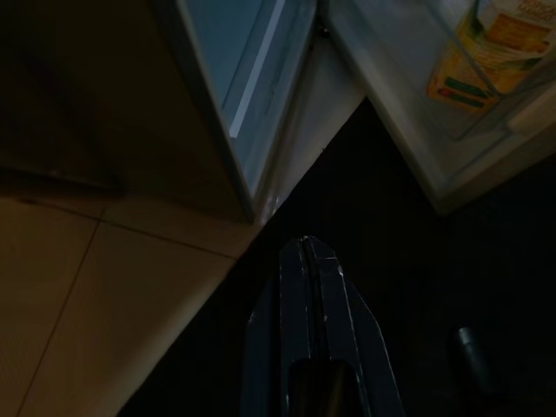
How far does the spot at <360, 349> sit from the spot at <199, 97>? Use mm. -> 277 mm
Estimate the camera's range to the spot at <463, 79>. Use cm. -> 43.8 cm
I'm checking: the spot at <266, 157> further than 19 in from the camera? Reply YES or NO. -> YES
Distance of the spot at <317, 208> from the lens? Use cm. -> 74.8 cm
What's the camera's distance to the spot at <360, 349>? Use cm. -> 6.8 cm
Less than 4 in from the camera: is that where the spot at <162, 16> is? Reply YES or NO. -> NO
